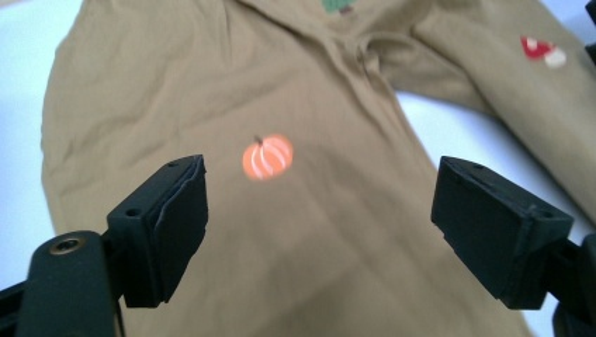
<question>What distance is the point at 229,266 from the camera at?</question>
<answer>It's roughly 13.7 cm from the lens.</answer>
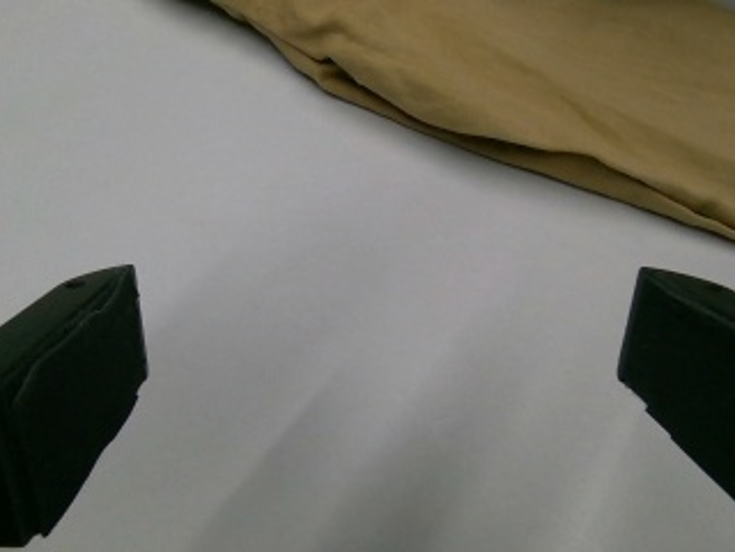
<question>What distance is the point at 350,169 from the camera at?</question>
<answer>It's roughly 19.2 cm from the lens.</answer>
